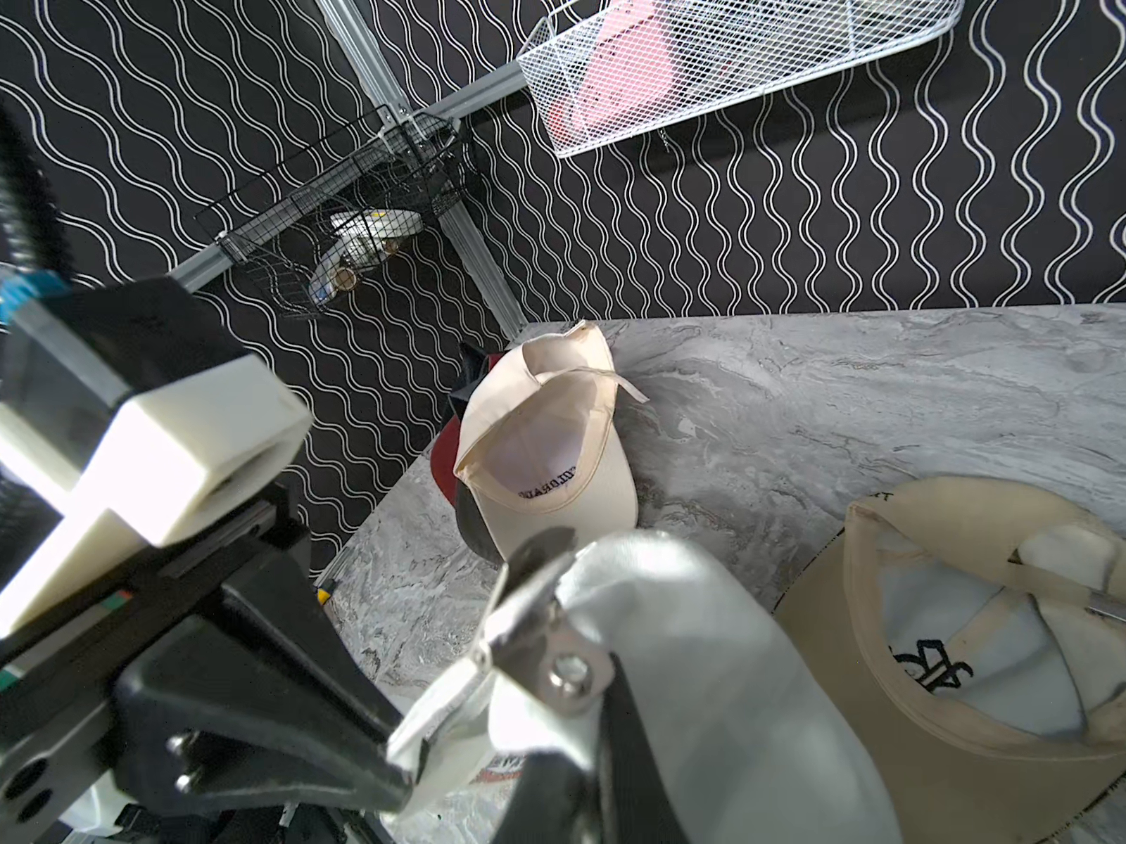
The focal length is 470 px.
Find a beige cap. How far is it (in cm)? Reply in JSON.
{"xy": [540, 464], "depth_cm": 56.5}
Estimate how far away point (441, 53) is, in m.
0.72
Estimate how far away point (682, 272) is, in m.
0.77
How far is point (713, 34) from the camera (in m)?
0.43
